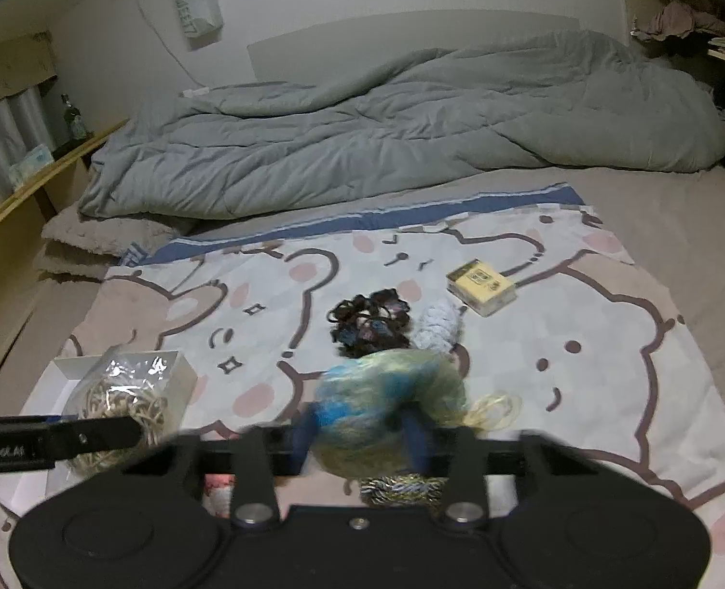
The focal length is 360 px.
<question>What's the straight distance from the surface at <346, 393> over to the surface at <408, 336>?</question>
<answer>Approx. 27.2 cm.</answer>
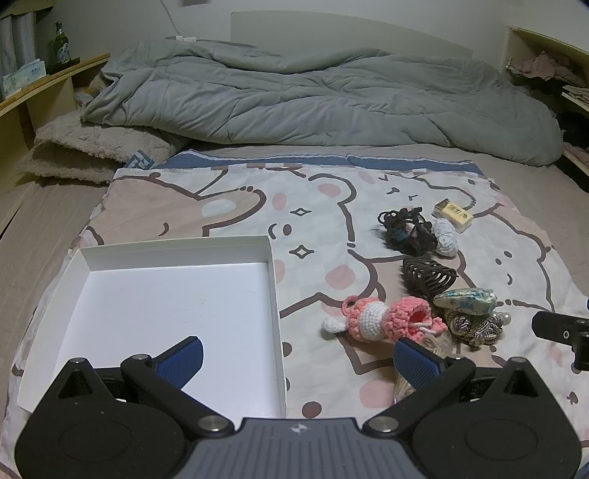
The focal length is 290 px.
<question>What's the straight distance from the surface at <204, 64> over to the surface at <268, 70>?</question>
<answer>Approx. 22.5 cm.</answer>
